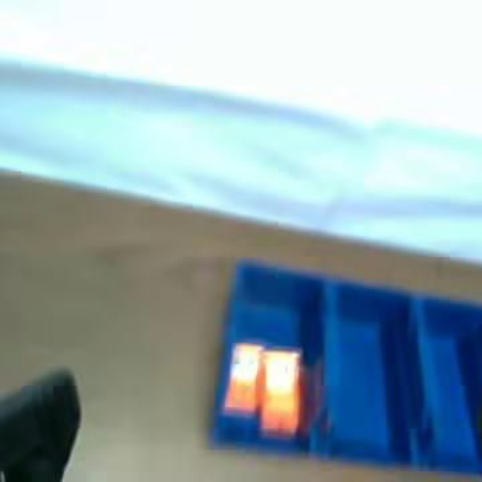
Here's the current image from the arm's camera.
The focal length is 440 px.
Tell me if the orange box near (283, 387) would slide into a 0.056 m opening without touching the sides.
Yes.
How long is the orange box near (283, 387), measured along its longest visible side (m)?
I'd guess 0.077 m.
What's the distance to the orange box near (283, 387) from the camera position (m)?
Looks like 0.415 m.
